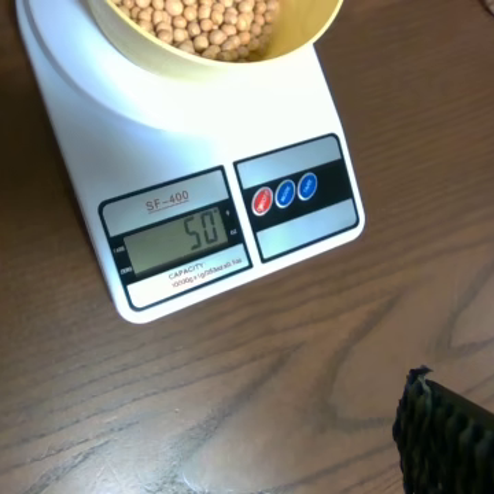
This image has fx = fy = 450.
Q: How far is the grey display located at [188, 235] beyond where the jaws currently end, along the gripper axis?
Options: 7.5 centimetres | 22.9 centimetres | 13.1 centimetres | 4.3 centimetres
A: 13.1 centimetres
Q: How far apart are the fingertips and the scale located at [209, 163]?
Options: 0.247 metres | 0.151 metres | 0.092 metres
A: 0.151 metres
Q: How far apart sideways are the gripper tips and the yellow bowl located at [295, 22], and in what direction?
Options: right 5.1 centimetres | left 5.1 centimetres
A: right 5.1 centimetres
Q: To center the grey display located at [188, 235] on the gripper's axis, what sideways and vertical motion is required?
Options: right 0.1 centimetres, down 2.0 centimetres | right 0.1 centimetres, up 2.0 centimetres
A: right 0.1 centimetres, down 2.0 centimetres
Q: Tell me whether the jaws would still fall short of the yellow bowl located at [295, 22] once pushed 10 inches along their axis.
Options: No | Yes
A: No
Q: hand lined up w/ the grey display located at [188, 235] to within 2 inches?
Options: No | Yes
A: Yes
